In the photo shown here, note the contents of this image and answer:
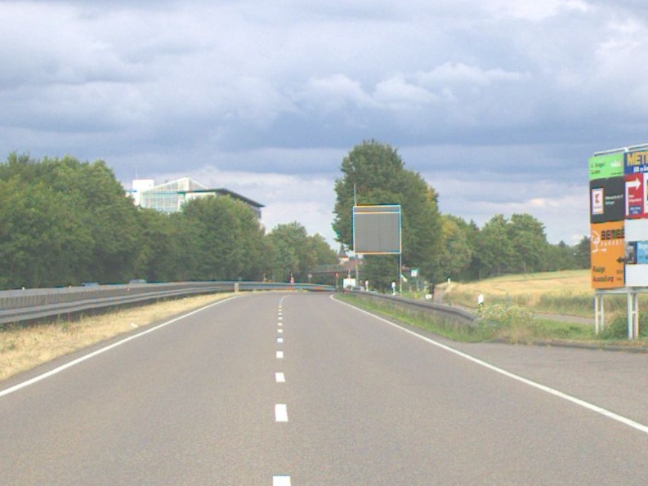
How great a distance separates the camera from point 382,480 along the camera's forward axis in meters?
20.1

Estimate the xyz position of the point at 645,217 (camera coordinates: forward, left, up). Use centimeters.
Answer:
(5690, -654, 51)

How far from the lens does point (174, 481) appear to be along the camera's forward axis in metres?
19.9

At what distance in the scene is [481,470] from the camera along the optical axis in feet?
70.0

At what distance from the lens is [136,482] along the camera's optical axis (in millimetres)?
19837

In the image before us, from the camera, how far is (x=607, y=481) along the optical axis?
20.0 m

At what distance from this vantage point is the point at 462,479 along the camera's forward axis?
803 inches

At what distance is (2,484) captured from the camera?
19780 millimetres

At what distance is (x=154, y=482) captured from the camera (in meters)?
19.9

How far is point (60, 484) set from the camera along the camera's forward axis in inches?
783
